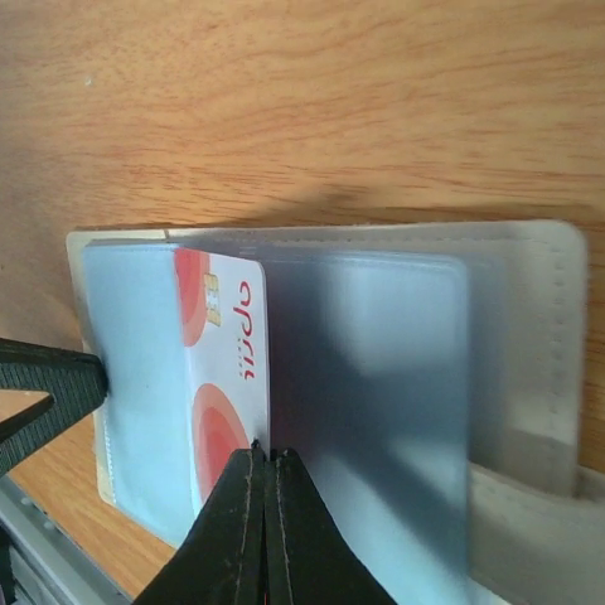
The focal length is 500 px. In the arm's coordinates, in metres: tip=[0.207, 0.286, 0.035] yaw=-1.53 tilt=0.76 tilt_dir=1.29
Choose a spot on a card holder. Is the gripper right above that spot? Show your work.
Card holder: at (551, 522)
Spot straight below the gripper: (321, 438)
Error right in the picture ≈ 0.045 m
Error up in the picture ≈ 0.000 m
Picture right, in the arm's axes = (cos(yaw), sin(yaw)) = (cos(-1.53), sin(-1.53)) = (0.041, -0.999)
Picture up, in the arm's axes = (-sin(yaw), cos(yaw)) = (0.999, 0.041)
Move = error right * picture right + error up * picture up = 0.045 * (0.041, -0.999) + 0.000 * (0.999, 0.041) = (0.002, -0.045) m
New position = tip + move = (0.207, 0.286) + (0.002, -0.045) = (0.209, 0.241) m
Distance to move = sqrt(0.002^2 + (-0.045)^2) = 0.045 m
Lined up (within 0.02 m)? 0.045 >= 0.02, so no
